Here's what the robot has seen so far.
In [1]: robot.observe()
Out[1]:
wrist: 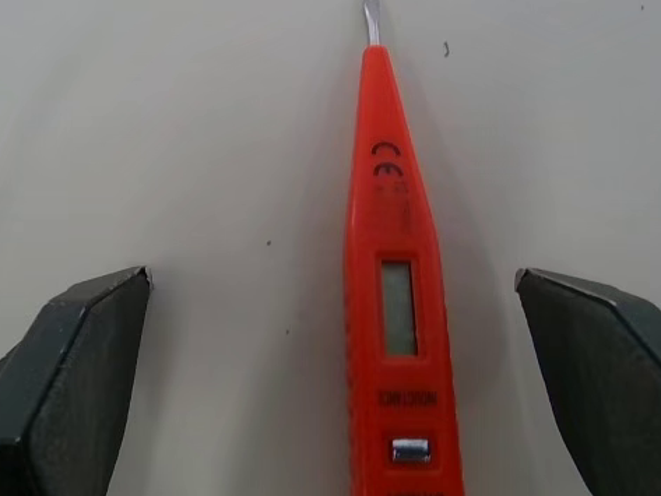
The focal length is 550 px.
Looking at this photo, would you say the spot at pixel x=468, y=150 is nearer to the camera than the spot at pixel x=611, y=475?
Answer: no
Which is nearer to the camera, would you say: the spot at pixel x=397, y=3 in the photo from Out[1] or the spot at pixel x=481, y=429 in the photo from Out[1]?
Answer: the spot at pixel x=481, y=429 in the photo from Out[1]
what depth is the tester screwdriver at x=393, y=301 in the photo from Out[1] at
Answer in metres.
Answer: approx. 0.090m
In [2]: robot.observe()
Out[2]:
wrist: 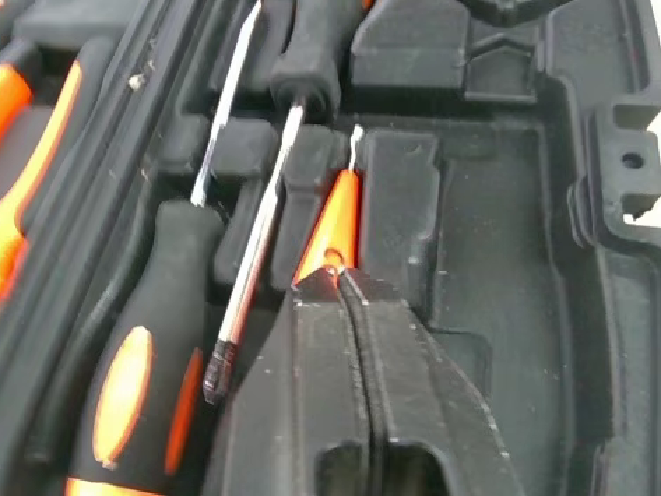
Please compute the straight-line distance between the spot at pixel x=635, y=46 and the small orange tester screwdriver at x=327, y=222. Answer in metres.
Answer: approx. 0.099m
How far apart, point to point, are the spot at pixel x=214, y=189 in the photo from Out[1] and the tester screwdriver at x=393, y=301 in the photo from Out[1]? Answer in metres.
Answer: approx. 0.043m
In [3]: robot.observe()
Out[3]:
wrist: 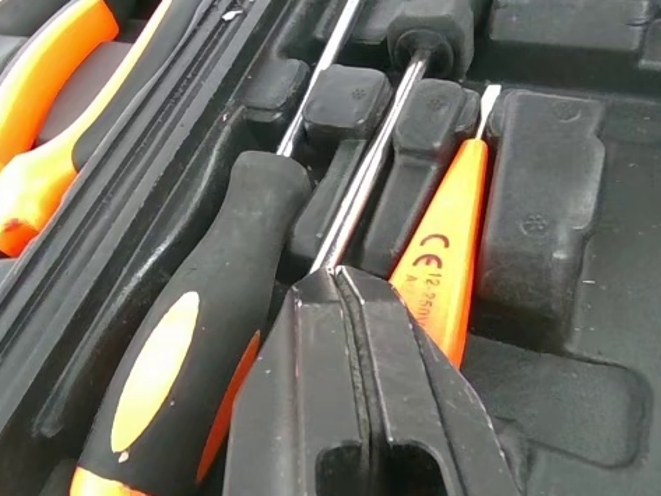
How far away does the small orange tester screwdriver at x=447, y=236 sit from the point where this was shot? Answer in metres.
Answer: approx. 0.107m
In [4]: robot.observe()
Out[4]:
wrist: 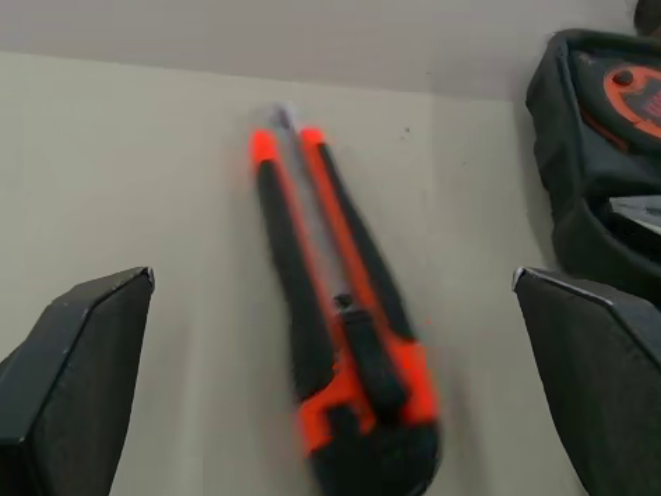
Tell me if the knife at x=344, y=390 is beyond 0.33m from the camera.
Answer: no
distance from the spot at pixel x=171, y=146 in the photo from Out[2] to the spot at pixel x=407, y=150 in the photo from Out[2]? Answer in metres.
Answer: approx. 0.067m
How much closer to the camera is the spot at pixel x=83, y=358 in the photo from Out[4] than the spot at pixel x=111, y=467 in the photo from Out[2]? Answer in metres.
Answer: 0.045m
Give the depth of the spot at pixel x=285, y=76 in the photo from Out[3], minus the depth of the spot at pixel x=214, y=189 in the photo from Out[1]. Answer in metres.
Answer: 0.028m
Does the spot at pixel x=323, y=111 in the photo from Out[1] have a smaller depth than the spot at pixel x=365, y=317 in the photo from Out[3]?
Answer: no
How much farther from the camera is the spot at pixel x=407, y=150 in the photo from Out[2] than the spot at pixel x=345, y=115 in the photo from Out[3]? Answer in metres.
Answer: 0.022m
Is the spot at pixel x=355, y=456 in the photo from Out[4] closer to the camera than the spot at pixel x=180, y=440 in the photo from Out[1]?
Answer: no
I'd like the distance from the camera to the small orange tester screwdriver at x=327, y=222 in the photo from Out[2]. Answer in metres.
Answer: approx. 0.142m
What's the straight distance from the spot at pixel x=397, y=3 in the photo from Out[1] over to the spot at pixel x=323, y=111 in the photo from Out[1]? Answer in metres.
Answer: approx. 0.033m
